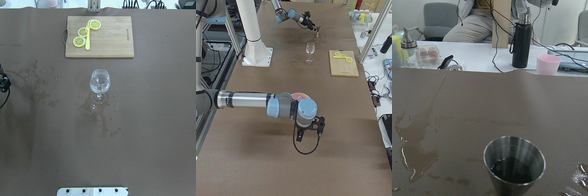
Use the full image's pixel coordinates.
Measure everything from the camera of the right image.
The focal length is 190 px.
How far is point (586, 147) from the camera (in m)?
0.314
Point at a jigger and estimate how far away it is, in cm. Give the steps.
Position in the image: (515, 165)
Opposite edges: (489, 175), (542, 153)
Apparent size = sqrt((542 - 489)^2 + (175 - 153)^2) = 57 px
Physical size ≈ 4.6 cm
Distance from the camera = focal length * physical size / apparent size = 190 * 4.6 / 57 = 15.3 cm
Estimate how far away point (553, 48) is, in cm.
111.8
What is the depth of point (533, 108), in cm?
41.0
